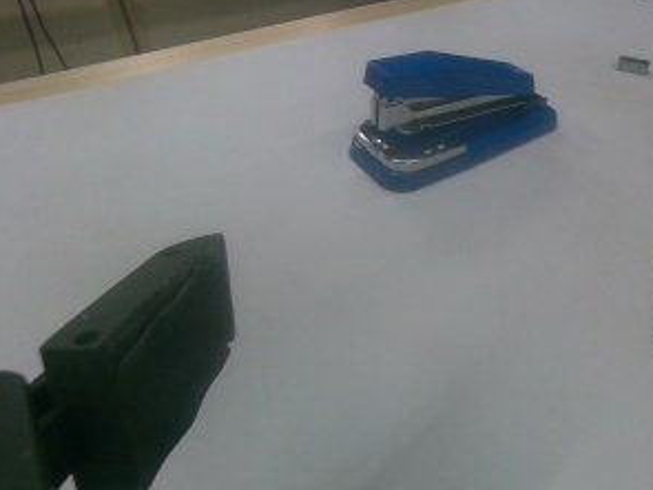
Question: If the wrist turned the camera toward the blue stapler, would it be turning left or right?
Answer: right

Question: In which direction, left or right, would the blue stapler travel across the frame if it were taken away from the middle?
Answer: right

